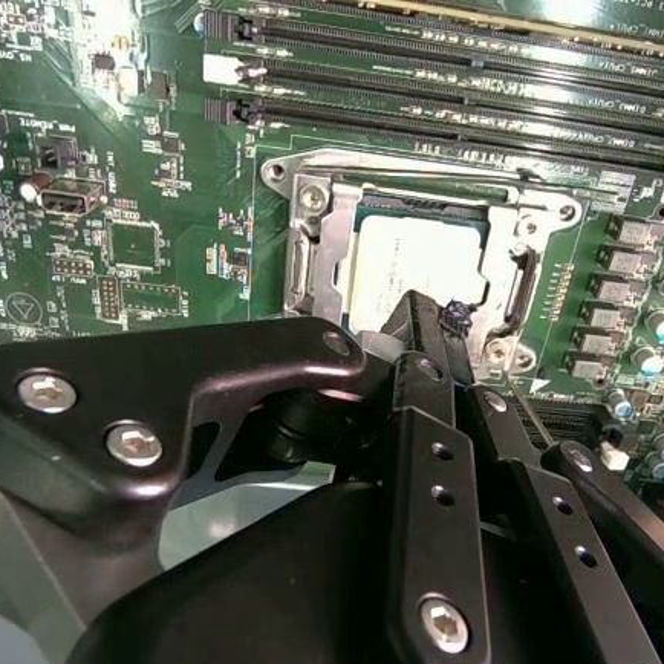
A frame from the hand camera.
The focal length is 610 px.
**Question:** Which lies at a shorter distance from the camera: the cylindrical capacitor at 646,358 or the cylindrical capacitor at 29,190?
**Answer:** cylindrical capacitor at 29,190

